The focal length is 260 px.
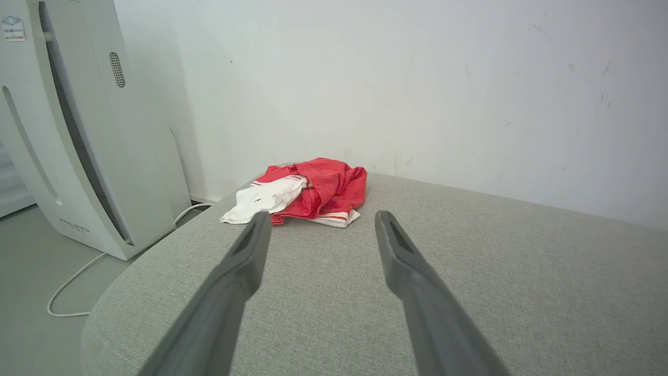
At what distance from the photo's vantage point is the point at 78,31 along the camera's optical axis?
0.561 meters

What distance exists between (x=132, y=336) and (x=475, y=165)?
73.5cm

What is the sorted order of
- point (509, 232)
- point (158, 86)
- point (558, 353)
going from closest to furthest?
point (558, 353), point (509, 232), point (158, 86)

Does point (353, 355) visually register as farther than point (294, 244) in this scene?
No

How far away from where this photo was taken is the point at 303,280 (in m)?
0.294

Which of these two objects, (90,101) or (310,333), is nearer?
(310,333)

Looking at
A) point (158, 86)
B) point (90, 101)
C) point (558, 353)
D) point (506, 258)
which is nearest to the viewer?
point (558, 353)

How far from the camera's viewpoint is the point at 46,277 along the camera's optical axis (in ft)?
2.518

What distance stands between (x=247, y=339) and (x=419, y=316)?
0.237 m

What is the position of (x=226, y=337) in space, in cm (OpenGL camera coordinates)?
(-2.6, -3.8, -6.2)

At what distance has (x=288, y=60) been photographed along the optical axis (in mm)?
721

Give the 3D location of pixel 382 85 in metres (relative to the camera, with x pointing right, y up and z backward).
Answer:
(0.132, 0.246, -0.664)

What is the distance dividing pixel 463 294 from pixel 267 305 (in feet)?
0.680

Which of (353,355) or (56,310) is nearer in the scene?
(353,355)

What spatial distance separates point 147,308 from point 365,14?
693 mm

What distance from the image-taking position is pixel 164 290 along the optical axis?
29.4 centimetres

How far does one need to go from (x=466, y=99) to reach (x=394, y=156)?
8.91 inches

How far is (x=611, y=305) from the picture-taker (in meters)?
0.257

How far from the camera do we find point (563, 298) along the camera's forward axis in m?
0.266

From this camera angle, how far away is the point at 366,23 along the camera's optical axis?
61.7 cm

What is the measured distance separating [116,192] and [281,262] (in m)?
0.703

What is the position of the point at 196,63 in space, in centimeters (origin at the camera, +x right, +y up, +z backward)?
(-43.9, 38.4, -83.2)

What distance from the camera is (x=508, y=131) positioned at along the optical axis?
1.990ft
